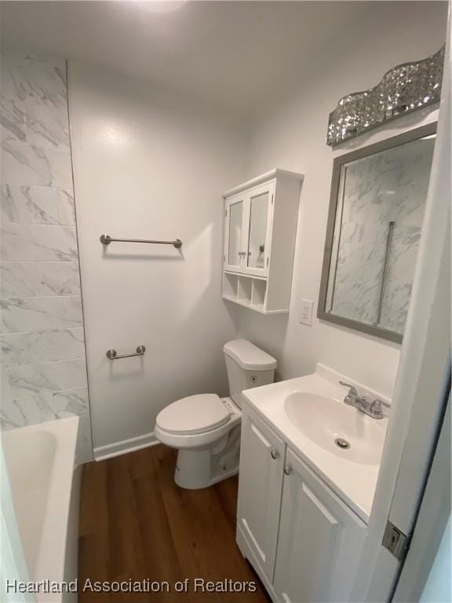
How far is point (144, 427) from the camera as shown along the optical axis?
195 centimetres

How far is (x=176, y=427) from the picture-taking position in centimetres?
147

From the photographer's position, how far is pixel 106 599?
109cm

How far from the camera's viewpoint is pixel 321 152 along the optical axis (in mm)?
1303

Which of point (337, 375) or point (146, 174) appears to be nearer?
point (337, 375)

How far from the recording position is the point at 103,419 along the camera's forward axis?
179 centimetres

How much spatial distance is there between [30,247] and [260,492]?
1690mm

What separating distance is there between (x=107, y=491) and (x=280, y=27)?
262cm

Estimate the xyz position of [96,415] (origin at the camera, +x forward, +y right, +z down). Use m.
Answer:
(1.76, -0.90, 0.79)

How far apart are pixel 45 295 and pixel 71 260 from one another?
249mm

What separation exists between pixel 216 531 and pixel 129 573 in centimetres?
44

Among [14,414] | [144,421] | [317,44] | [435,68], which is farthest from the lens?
[144,421]

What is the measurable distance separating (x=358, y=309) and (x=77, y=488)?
5.97ft

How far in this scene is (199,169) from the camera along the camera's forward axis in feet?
5.88

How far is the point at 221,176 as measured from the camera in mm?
1871

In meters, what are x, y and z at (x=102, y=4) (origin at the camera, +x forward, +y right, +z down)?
(1.04, -0.50, -1.21)

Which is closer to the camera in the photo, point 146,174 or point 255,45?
point 255,45

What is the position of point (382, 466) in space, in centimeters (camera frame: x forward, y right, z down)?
(49, 30, 32)

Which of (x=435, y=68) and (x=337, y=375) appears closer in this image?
(x=435, y=68)

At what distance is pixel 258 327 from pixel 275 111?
1.42 meters

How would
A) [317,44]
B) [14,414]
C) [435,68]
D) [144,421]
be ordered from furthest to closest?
[144,421] → [14,414] → [317,44] → [435,68]

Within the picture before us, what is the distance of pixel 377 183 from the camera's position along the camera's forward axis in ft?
3.54

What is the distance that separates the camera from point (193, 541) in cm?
133
